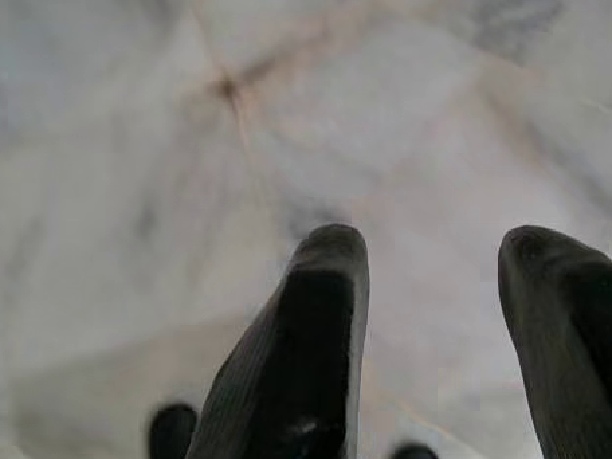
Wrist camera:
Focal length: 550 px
Who is nearer to the camera, point (71, 227) or point (498, 452)? Reply in plain English. Answer: Point (498, 452) is the nearer one.
How far does point (12, 93) lie from the point of view of this shot (m)? Reply in plain English. Answer: Somewhere near 0.864 m.
Is the distance from the camera to point (483, 160) smaller than the distance from the camera to point (39, 114)? (Y/N) Answer: Y
Depth to point (442, 287), please. I need it in m. Reply in plain English. Answer: Roughly 0.661 m.
Distance from point (39, 114) to point (483, 160) (m)? Reply in plain English. Answer: It comes to 0.659 m.
Measure point (365, 75) to point (498, 452), straight line. I need it in m. Reply in plain English. Answer: About 0.517 m apart.
